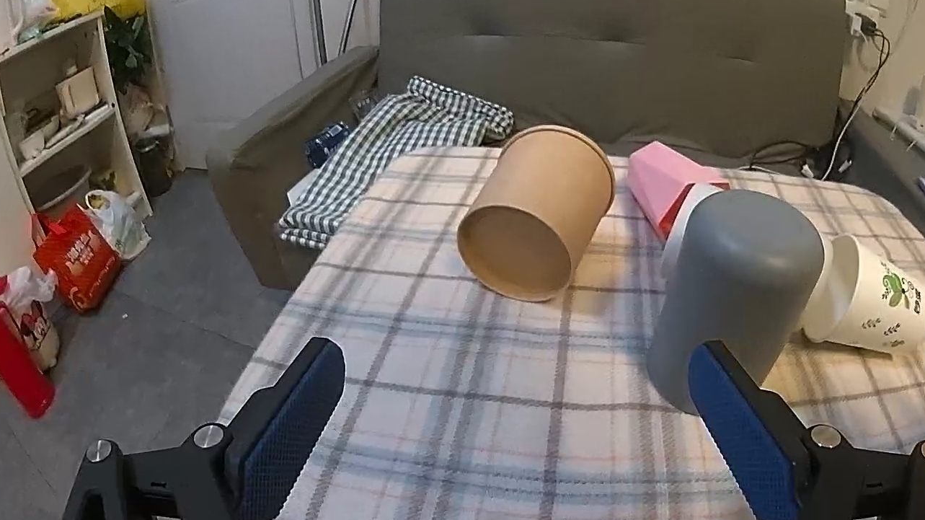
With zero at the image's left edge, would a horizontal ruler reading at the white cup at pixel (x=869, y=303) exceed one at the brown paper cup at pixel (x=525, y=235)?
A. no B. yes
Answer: B. yes
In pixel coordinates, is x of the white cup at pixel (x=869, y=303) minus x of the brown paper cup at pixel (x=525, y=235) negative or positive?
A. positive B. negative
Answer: A. positive
